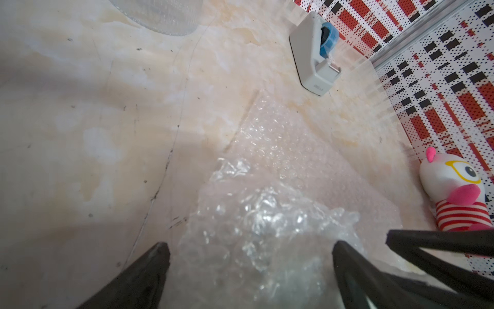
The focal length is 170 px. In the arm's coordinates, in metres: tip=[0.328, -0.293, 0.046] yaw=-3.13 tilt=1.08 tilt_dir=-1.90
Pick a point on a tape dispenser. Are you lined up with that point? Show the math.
Tape dispenser: pixel (315, 53)
Going straight down, the gripper lands at: (224, 252)
Offset right in the image ≈ 0.111 m
Offset up in the image ≈ 0.246 m
Image right, in the arm's axes = (cos(yaw), sin(yaw)) = (cos(-3.13), sin(-3.13)) = (-1.000, -0.012)
Image up, in the arm's axes = (-sin(yaw), cos(yaw)) = (0.012, -1.000)
Move = offset right × image right + offset up × image up = 0.111 × (-1.000, -0.012) + 0.246 × (0.012, -1.000) = (-0.108, -0.247) m
New position = tip + move = (0.328, -0.293) + (-0.108, -0.247) = (0.220, -0.540) m
Distance to move = √((-0.108)² + (-0.247)²) = 0.270 m
Lined up (within 0.02 m)? 0.270 ≥ 0.02, so no
